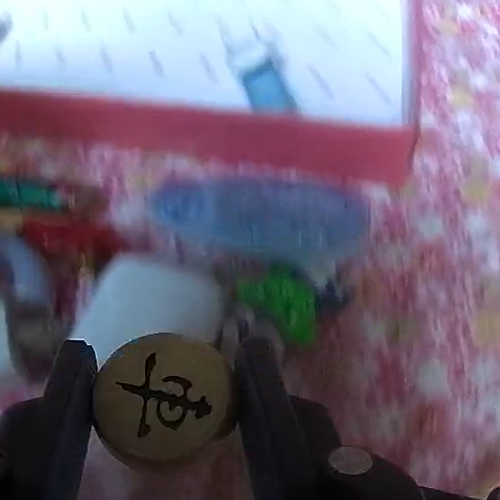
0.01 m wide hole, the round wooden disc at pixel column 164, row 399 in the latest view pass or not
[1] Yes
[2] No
2
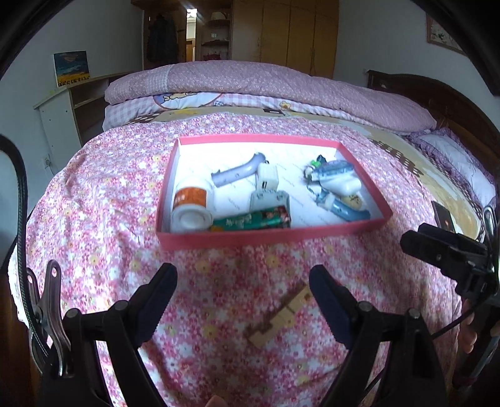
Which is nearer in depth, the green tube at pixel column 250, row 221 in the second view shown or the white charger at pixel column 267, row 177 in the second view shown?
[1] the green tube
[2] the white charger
1
